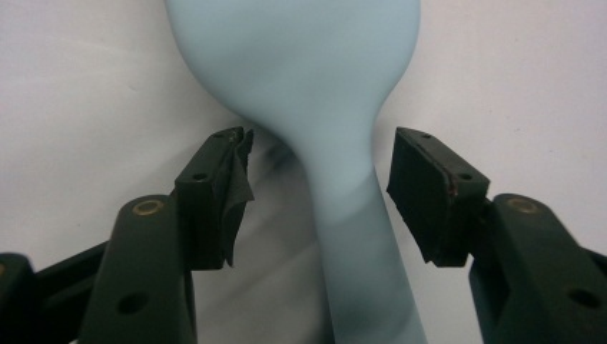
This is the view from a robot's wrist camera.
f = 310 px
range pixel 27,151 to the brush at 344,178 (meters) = 0.110
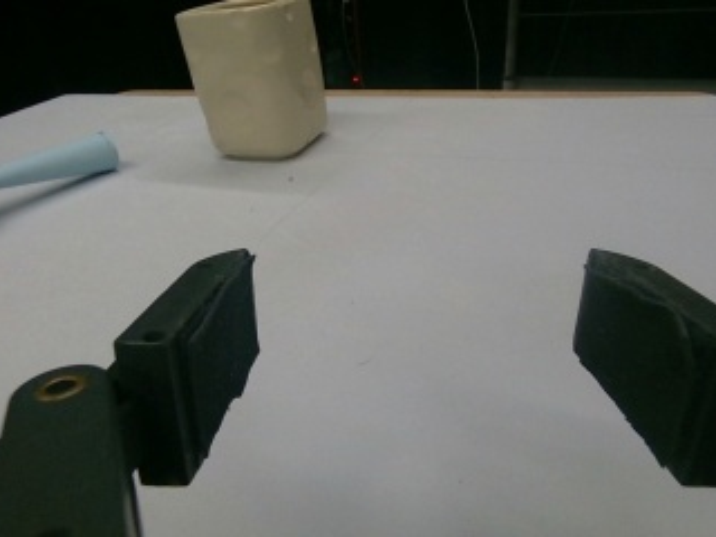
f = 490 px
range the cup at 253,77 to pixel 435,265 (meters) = 0.201
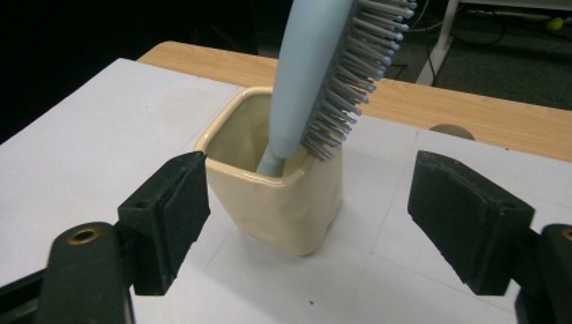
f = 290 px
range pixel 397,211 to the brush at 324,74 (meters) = 0.172
